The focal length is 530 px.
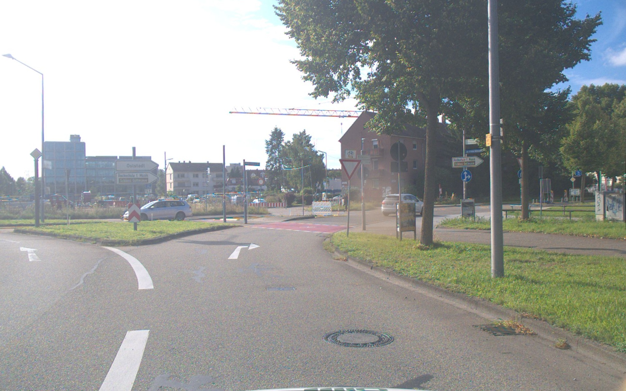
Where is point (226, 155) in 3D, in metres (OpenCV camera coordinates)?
(-5.77, -2.21, 33.11)

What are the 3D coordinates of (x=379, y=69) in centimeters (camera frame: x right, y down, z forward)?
(174, -332, 1490)

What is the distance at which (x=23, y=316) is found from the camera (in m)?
6.89

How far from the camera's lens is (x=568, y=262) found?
35.6ft

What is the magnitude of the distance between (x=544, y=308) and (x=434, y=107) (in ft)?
28.4

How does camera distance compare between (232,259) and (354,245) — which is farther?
(354,245)

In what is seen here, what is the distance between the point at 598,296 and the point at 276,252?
9694 millimetres

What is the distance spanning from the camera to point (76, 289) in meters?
8.93

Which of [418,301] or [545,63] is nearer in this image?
[418,301]

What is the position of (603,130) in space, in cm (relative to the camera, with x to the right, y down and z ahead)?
(2984, -621, 5500)

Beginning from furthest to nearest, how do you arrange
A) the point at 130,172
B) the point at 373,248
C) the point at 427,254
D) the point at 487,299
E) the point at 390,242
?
the point at 130,172 > the point at 390,242 > the point at 373,248 > the point at 427,254 > the point at 487,299

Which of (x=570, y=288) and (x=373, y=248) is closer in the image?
(x=570, y=288)

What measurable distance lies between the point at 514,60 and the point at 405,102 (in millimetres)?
6371

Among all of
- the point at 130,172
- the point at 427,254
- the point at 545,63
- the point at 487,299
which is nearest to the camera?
the point at 487,299

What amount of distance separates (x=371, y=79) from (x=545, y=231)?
27.9 feet

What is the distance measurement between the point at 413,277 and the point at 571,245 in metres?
7.26

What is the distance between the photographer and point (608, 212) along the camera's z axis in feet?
75.3

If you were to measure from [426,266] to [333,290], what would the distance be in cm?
274

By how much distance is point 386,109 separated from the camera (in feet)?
56.8

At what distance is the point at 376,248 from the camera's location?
47.7 ft

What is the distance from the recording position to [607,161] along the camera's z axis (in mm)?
54585

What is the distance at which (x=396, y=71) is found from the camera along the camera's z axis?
12.3m

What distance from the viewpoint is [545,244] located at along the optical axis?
1500 cm
